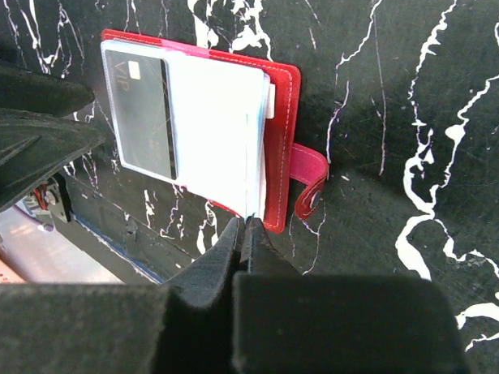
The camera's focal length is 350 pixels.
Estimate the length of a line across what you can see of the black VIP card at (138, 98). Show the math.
Physical span ≈ 8.3 cm
Endpoints: (134, 55), (146, 170)
Span in the image = √((146 - 134)² + (170 - 55)²) = 116 px
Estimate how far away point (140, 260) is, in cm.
37.5
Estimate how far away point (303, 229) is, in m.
0.219
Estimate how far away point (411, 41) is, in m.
0.141
